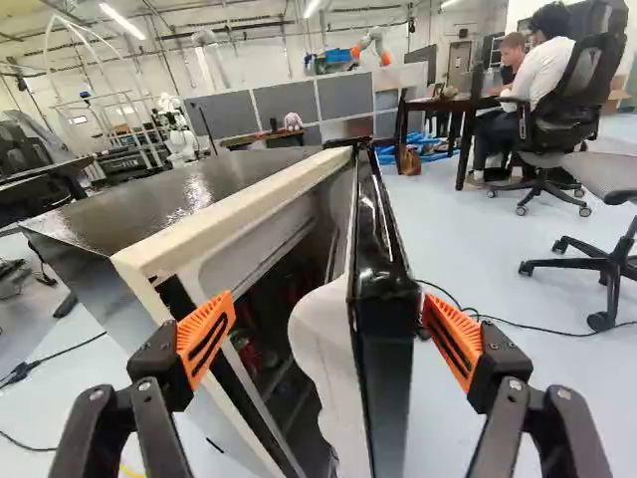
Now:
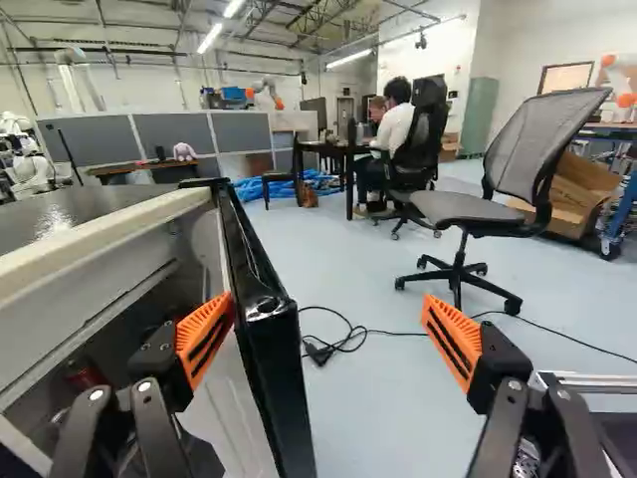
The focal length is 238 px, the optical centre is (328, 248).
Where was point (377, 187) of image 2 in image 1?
[501, 150]
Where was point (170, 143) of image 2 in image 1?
[282, 114]
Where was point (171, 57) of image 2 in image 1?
[280, 27]
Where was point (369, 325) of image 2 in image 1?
[482, 309]
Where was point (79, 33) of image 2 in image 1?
[206, 16]
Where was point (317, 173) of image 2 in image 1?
[421, 137]
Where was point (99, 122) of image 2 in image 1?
[227, 98]
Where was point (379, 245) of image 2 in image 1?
[500, 221]
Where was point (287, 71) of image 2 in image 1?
[393, 20]
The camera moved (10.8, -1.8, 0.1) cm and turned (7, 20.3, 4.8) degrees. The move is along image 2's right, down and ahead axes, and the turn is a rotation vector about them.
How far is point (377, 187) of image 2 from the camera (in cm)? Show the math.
Same point in image 1: (501, 150)
Lens distortion: small
Corrected for the turn = (501, 150) rotated by (-7, -20.3, -4.8) degrees = (385, 187)
Parallax in x = 385 − 377 = 8 px, too small to triangulate
Depth ≈ 250.6 cm
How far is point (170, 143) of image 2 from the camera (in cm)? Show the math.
Same point in image 1: (282, 114)
Lens distortion: small
Corrected for the turn = (282, 114) rotated by (-7, -20.3, -4.8) degrees = (178, 142)
Parallax in x = 178 − 170 = 8 px, too small to triangulate
Depth ≈ 304.1 cm
